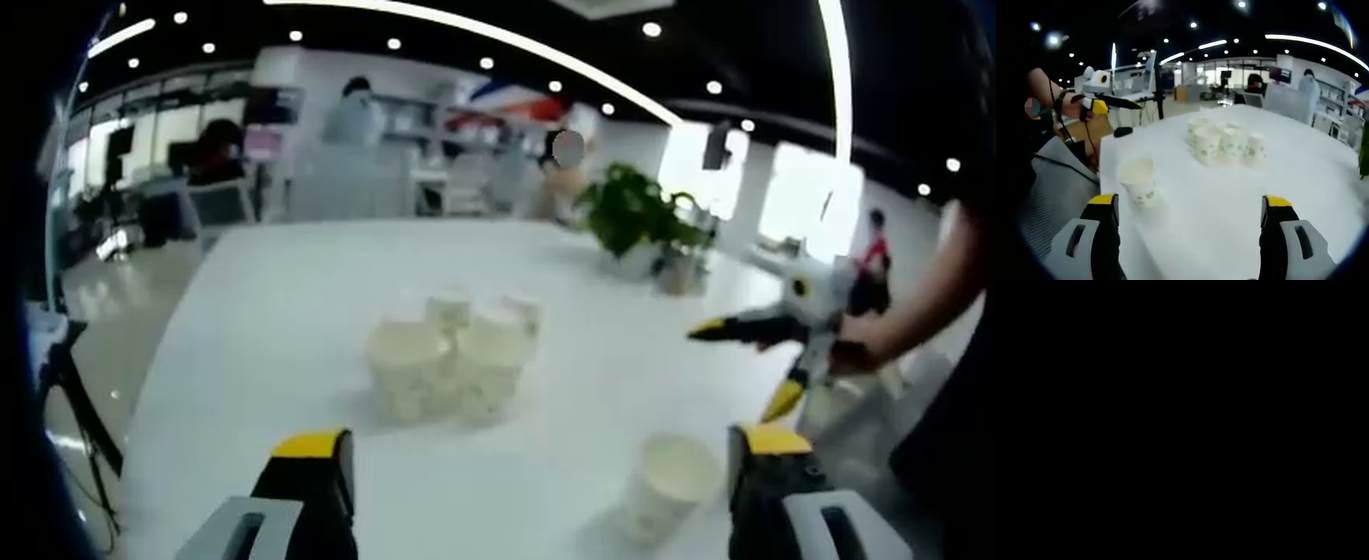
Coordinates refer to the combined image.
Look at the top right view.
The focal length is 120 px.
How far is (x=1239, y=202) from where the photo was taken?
20.8cm

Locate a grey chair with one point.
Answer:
[1052, 181]

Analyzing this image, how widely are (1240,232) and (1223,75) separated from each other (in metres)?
4.952

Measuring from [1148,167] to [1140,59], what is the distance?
630.6cm

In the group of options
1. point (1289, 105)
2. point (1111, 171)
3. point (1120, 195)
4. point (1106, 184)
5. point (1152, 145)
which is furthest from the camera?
point (1289, 105)

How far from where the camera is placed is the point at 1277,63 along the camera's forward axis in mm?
3066

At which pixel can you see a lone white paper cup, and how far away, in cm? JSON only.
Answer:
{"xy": [1138, 181], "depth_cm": 16.9}

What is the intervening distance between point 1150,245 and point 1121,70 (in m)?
6.468

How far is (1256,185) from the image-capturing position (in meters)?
0.240

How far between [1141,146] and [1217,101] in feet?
17.313

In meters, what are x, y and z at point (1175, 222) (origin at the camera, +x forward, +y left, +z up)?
(0.179, 0.023, -0.138)

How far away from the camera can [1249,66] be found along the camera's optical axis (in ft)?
13.897

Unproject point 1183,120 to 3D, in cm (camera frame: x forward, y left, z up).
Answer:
(66.0, 2.6, 11.3)

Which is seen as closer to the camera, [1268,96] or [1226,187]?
[1226,187]

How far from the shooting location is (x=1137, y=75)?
193.82 inches

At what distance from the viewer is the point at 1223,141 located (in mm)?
303

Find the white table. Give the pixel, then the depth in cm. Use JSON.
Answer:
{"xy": [1218, 198], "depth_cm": 22.3}

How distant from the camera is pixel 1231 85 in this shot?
4819 millimetres

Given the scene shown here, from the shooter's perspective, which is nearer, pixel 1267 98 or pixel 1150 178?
pixel 1150 178

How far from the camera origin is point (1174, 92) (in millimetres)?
5236
